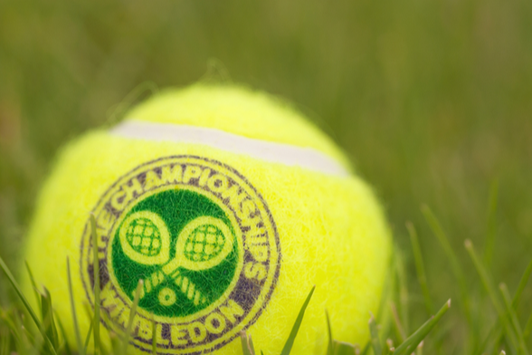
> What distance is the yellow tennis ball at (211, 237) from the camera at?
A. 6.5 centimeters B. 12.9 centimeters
B
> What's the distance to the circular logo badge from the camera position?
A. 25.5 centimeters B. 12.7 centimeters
B
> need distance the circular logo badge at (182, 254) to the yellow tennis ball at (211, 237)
0.6 centimeters.
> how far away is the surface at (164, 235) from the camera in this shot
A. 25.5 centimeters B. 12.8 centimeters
B
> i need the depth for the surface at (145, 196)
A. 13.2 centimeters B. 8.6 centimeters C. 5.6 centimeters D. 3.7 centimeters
A
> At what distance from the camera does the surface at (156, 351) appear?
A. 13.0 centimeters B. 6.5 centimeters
A
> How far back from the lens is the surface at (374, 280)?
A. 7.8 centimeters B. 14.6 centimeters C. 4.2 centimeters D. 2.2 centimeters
B
